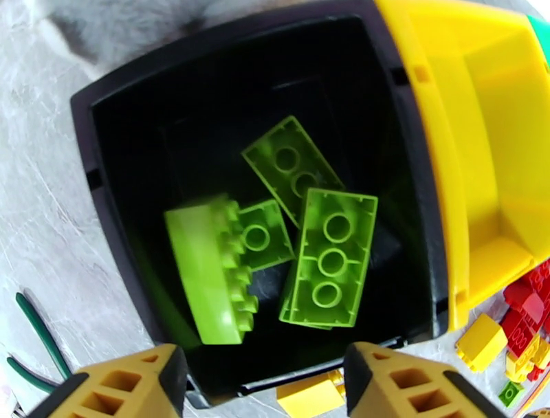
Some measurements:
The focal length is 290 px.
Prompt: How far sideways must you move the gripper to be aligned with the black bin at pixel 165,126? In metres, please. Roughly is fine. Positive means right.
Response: -0.06

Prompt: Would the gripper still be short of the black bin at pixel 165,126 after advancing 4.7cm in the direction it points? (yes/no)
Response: Yes

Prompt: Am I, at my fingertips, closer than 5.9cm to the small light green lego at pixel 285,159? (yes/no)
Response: No

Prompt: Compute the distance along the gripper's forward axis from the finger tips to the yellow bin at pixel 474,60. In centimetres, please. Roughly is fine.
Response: 11

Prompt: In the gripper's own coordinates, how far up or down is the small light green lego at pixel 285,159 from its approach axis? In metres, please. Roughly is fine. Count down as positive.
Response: -0.04

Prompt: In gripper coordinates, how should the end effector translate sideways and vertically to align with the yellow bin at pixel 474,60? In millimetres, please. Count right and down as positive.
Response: (+144, -119)

